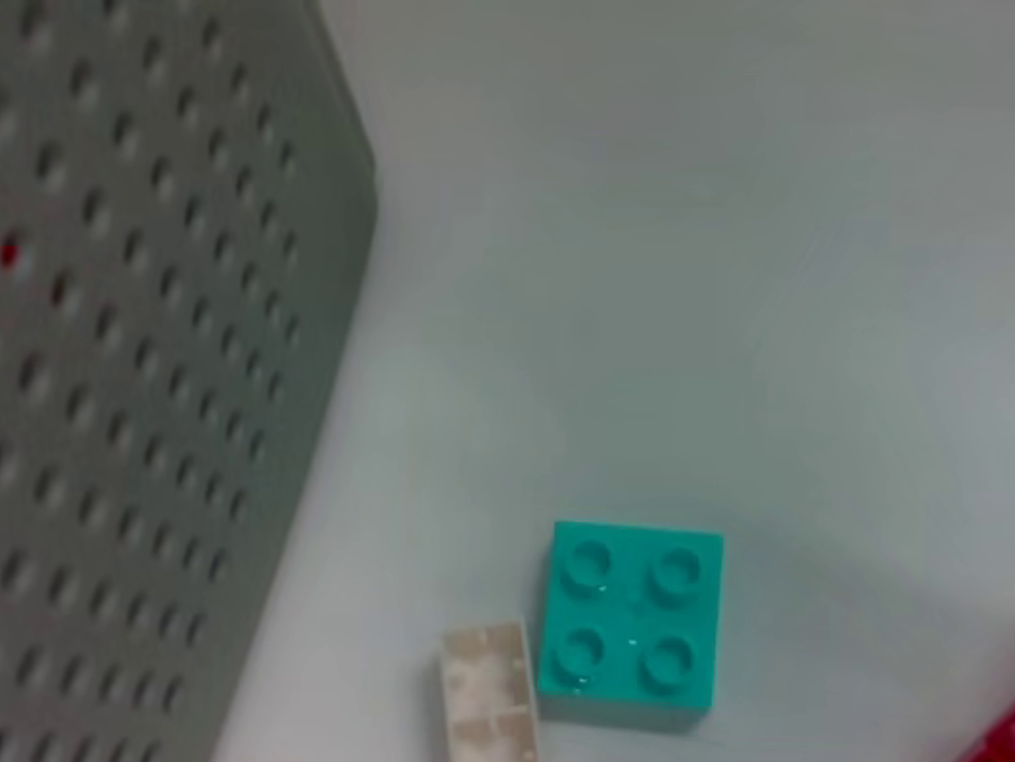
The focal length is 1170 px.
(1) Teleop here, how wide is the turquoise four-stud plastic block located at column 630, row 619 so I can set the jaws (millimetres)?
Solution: 30
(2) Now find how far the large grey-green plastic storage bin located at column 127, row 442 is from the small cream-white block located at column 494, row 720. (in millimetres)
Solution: 82
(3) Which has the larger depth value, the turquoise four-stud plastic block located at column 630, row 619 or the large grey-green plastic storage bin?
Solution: turquoise four-stud plastic block
